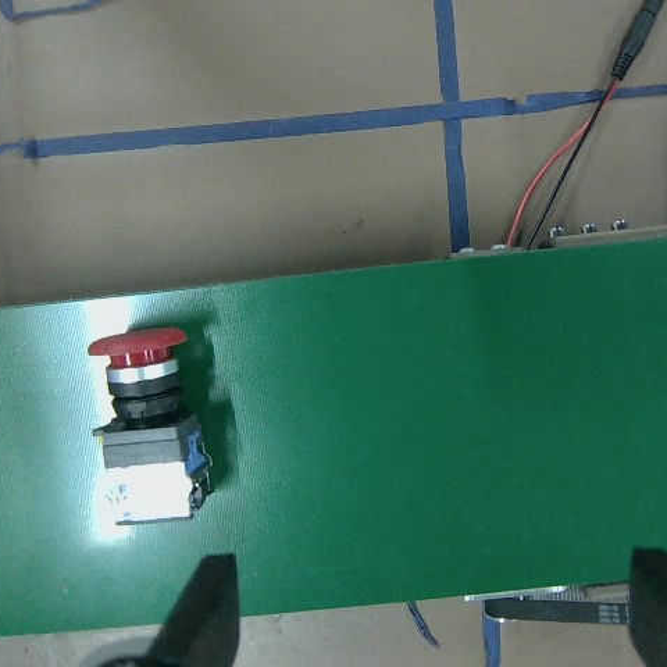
Query: What is the depth value of the red mushroom-capped push-button switch seen at (146,346) in millimeters?
Result: 272 mm.
Query: Width across the red mushroom-capped push-button switch seen at (146,346), please. I need it in millimeters.
Result: 16 mm.
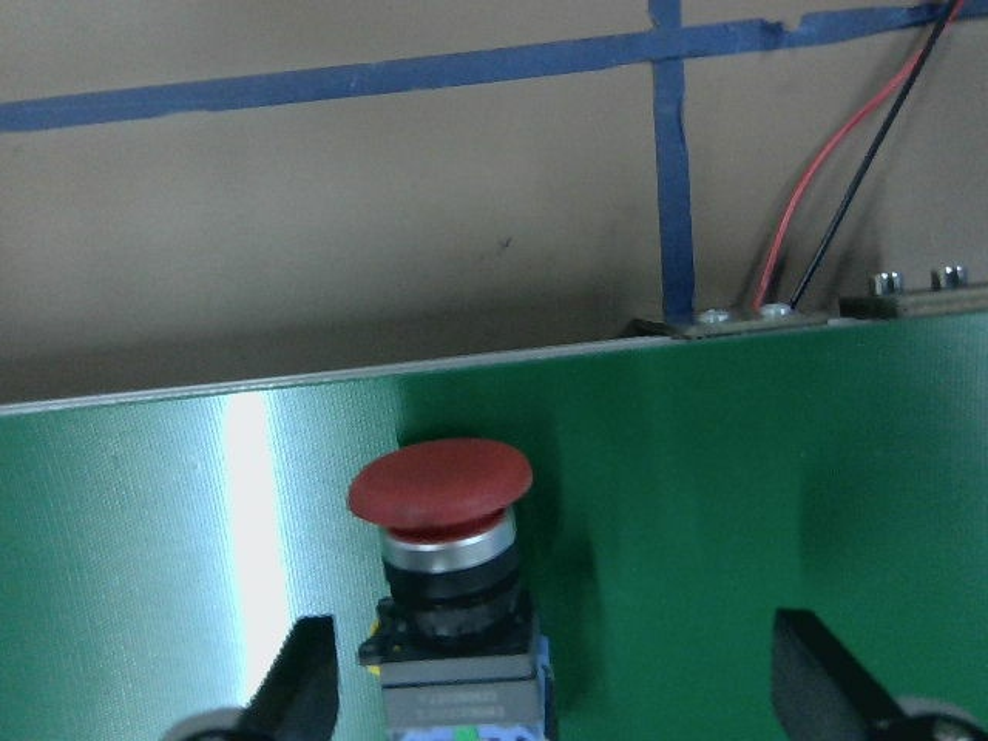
Query: What is the depth value of the red button seen at (440,490) in millimeters?
Result: 148 mm.
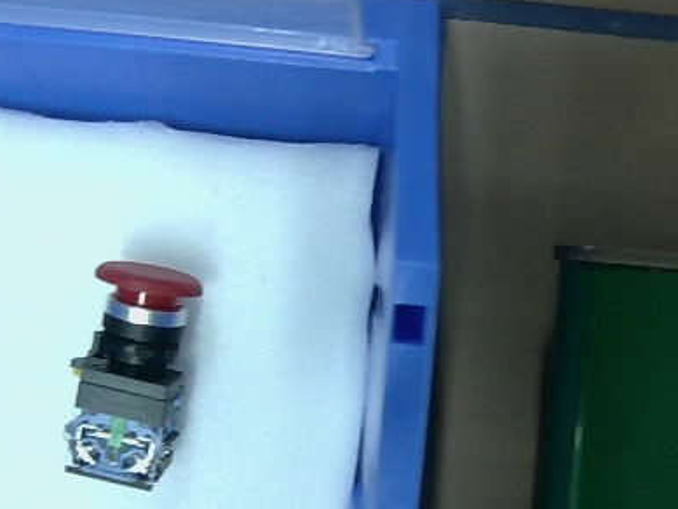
Query: What is the depth value of the red mushroom-capped push-button switch seen at (152,286) in millimeters?
Result: 295 mm.
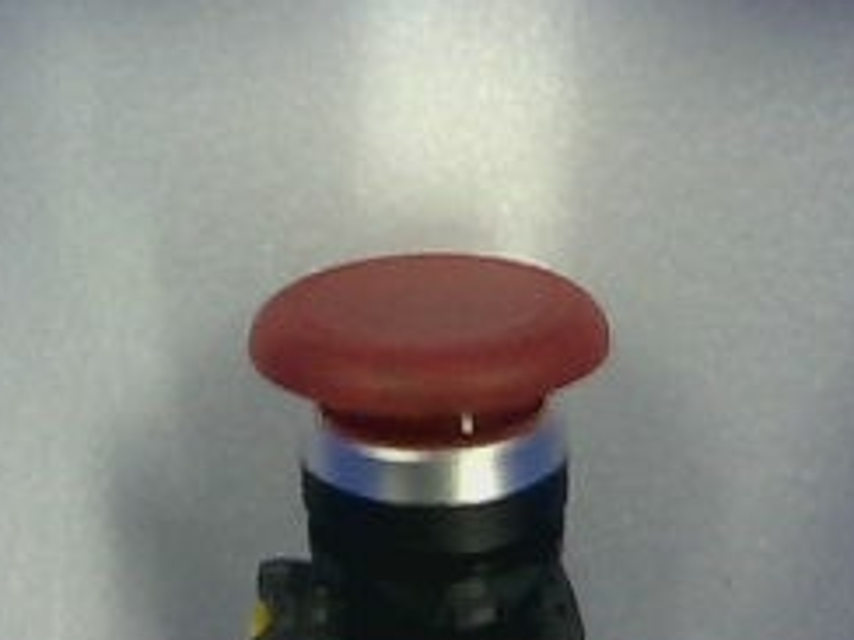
Query: What is the depth value of the red button seen at (425,351) in millimeters?
Result: 169 mm.
